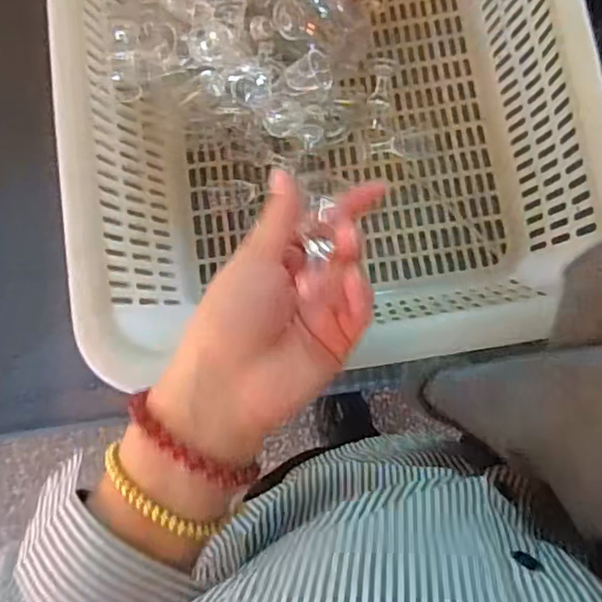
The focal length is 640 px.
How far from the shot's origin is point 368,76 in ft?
1.69

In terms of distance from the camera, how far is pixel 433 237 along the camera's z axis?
501mm

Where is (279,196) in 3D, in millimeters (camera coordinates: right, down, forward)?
(-9, -54, 308)

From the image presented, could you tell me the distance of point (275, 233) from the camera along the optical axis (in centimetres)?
30.3

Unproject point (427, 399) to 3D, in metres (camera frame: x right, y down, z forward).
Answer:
(0.079, 0.056, 0.395)

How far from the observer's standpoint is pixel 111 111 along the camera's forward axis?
45.2cm

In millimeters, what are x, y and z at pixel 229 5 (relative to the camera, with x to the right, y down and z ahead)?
(-52, -222, 451)

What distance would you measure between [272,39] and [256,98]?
0.188 feet

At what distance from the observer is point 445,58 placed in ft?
1.67

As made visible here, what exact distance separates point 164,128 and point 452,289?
26.0 centimetres

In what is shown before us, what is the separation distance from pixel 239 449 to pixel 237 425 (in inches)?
0.42

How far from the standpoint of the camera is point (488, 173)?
497mm

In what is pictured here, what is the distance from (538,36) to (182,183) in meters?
0.30

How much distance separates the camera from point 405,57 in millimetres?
515

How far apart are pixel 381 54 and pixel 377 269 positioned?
0.608 feet

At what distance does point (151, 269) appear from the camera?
0.47 metres

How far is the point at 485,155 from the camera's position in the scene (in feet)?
1.63
